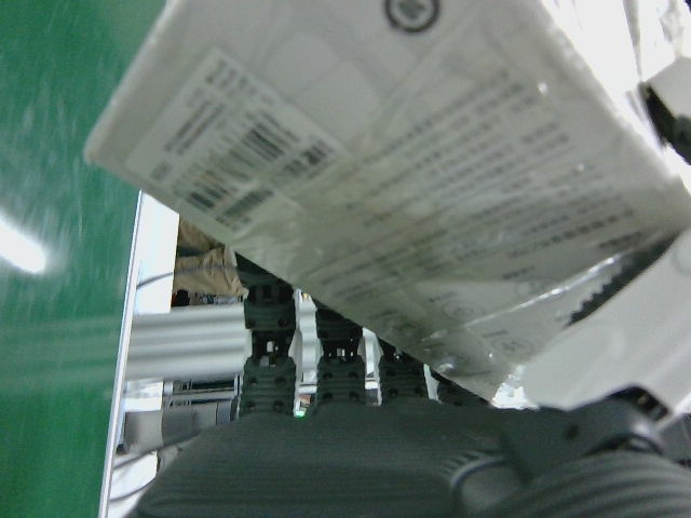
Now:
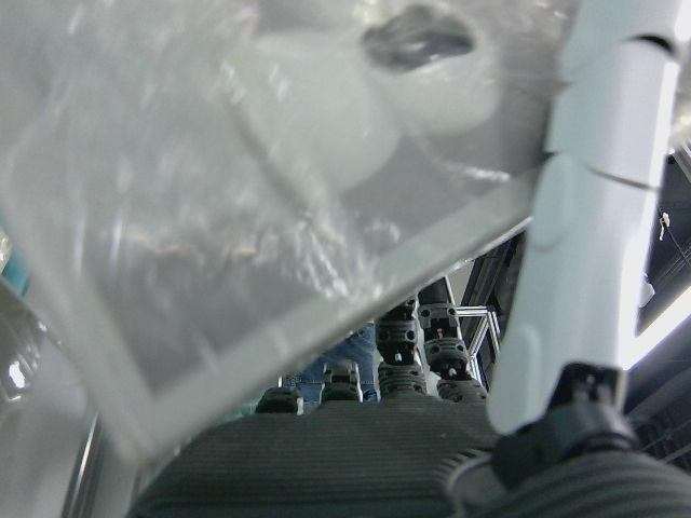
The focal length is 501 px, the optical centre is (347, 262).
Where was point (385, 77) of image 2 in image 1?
out of view
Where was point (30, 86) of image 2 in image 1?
out of view
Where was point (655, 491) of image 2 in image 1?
on the gripper
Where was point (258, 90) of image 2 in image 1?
out of view
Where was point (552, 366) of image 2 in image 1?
moved
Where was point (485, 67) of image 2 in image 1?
out of view
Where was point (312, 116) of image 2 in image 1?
out of view
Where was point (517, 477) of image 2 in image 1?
on the gripper
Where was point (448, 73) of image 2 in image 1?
out of view
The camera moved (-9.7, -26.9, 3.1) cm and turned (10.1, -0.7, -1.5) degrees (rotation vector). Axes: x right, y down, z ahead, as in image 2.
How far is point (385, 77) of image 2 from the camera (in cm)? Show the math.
Same point in image 1: out of view, so can't triangulate
Depth ≈ 14.2 cm
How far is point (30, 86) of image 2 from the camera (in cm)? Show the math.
Same point in image 1: out of view, so can't triangulate
Depth ≈ 15.7 cm
